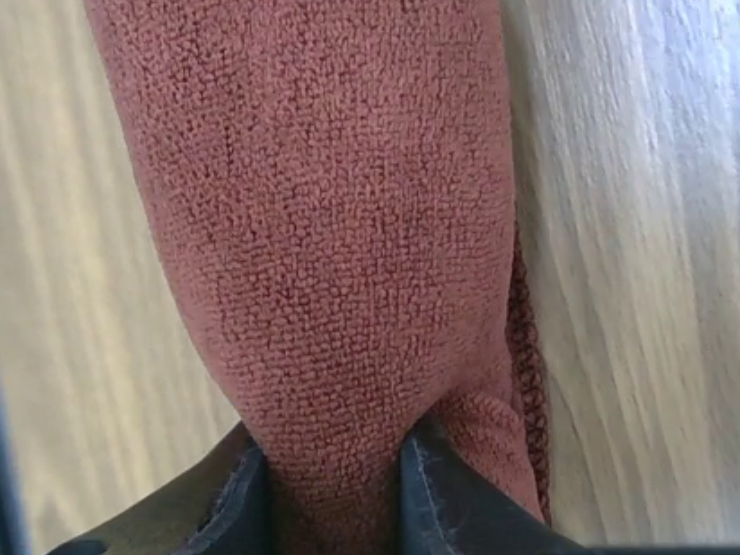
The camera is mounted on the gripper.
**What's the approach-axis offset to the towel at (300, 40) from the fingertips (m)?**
0.016 m.

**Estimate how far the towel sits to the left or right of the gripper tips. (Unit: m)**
Left by 0.004 m.

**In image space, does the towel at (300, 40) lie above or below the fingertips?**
Above.

